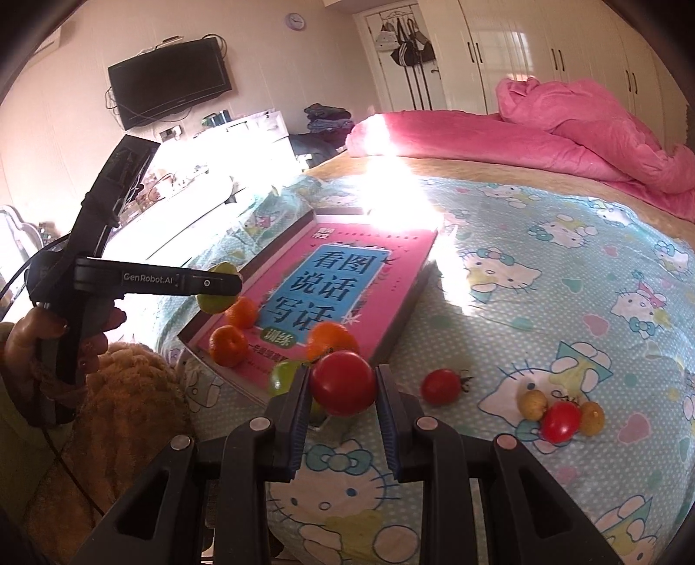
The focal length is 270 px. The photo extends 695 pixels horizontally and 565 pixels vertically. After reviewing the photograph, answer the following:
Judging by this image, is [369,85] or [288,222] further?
[369,85]

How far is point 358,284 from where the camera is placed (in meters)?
0.300

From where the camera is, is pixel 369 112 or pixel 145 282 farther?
pixel 369 112

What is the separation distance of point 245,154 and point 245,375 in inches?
57.57

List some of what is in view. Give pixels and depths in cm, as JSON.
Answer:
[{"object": "loose cherry tomato", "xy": [441, 387], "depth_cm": 17.6}, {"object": "Hello Kitty sheet", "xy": [565, 270], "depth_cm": 23.8}, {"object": "red tomato", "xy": [343, 383], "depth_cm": 10.2}]

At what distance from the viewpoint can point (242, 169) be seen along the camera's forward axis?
1286mm

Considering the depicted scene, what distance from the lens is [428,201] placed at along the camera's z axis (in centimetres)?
43.8

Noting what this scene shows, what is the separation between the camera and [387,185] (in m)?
0.529

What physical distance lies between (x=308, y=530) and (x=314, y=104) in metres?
2.578

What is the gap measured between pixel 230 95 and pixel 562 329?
2.078 meters

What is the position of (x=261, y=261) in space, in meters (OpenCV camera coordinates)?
(-0.118, -0.061, 0.364)

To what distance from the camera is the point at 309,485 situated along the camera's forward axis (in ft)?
0.529

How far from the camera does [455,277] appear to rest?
0.916ft

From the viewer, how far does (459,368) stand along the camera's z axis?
20.2cm

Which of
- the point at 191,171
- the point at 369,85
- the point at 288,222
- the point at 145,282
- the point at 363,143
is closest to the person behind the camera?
the point at 145,282

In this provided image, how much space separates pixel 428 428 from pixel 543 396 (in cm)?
14.5

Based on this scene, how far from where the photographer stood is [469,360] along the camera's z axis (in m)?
0.203

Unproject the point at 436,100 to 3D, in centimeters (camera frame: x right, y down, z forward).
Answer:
(108.6, -239.7, 232.6)
